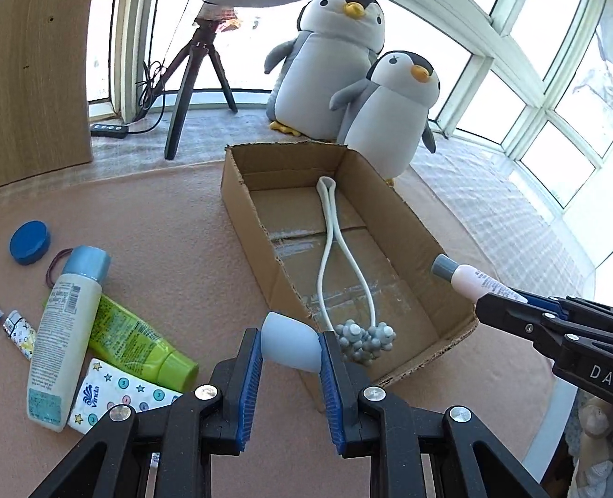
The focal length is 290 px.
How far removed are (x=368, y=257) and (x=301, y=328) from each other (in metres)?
0.211

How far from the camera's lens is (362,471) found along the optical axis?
0.562ft

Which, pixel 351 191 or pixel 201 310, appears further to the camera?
pixel 351 191

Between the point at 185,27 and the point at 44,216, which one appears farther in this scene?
the point at 185,27

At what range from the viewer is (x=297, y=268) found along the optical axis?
0.901 ft

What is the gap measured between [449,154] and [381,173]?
445mm

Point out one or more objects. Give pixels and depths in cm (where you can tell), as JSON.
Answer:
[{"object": "green tube", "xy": [134, 340], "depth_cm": 17.3}, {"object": "open cardboard box", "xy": [242, 205], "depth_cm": 24.5}, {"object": "tissue pack", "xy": [115, 397], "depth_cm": 13.3}, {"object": "blue round lid", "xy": [30, 242]}, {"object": "white lotion bottle", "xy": [64, 336], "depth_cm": 13.4}]

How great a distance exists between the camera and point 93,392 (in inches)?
5.05

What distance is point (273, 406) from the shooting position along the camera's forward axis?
0.190 metres

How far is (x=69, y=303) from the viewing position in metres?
0.147

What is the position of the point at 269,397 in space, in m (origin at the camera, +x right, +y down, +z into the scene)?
(-0.026, 0.110, 0.193)

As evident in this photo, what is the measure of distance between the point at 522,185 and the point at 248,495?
4.299 ft

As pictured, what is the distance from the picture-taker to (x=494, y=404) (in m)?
0.243

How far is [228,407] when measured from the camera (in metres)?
0.070

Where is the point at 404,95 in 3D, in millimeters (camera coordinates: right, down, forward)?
(134, -207, 335)

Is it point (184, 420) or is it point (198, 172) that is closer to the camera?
point (184, 420)

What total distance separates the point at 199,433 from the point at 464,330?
243 mm

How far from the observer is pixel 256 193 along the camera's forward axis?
32.7cm
